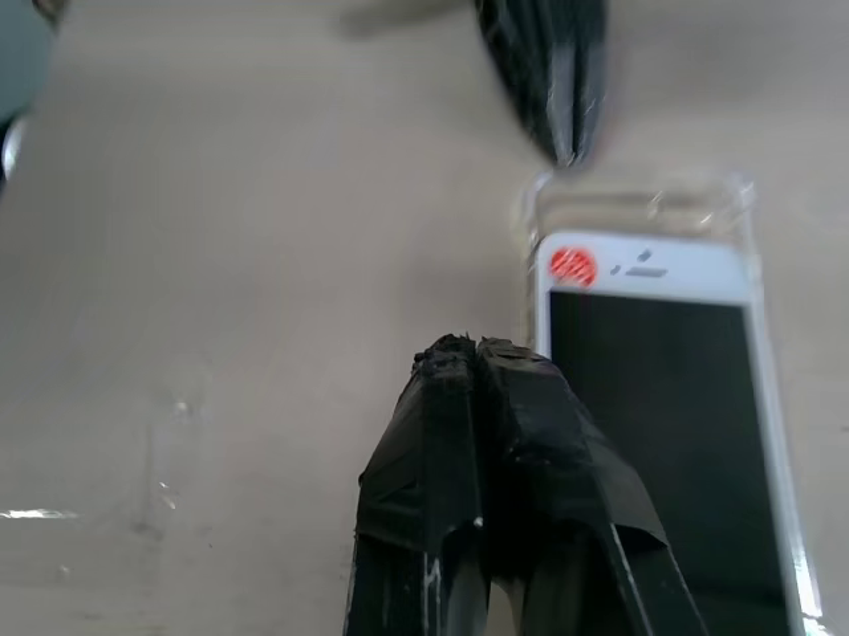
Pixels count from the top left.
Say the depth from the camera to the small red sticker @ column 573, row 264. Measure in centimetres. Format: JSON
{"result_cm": 13.2}

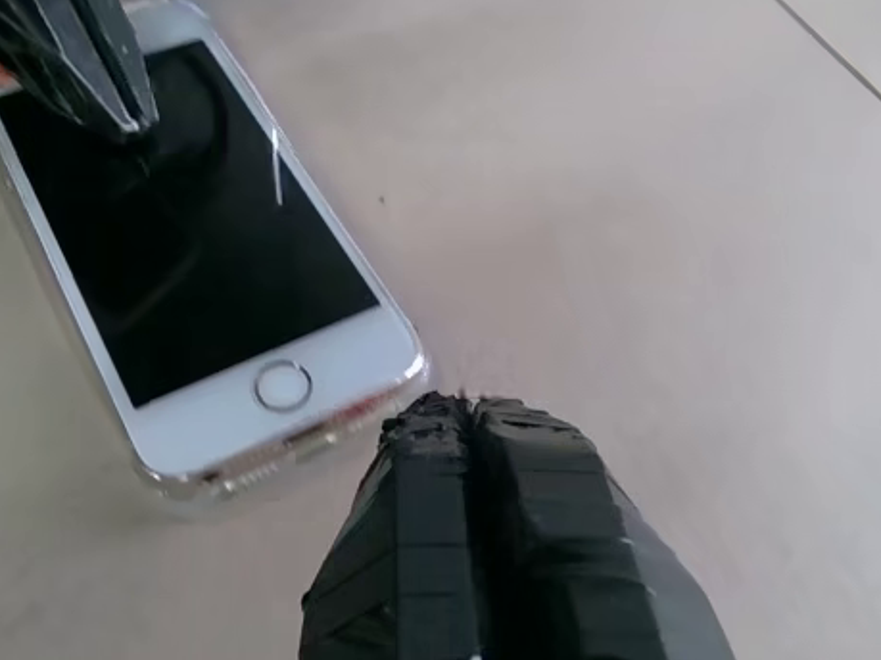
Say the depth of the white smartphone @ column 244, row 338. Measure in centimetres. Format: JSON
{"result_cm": 14.7}

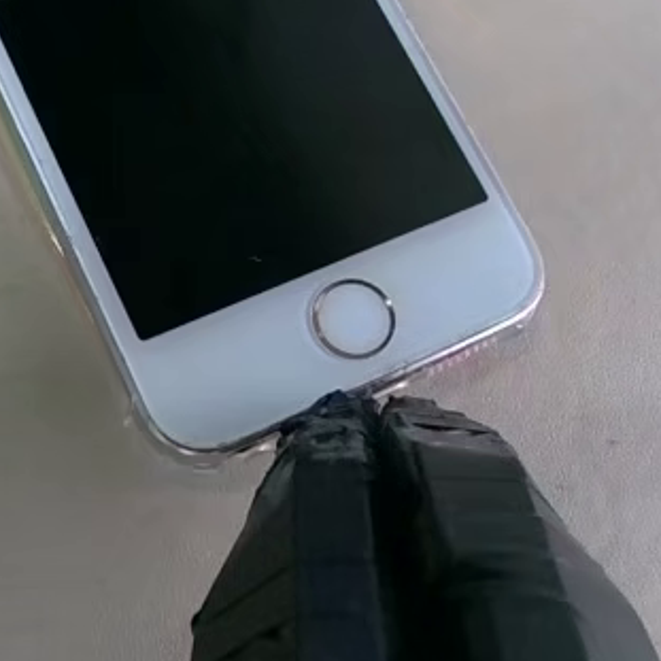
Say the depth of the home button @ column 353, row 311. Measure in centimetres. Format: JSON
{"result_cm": 10.9}

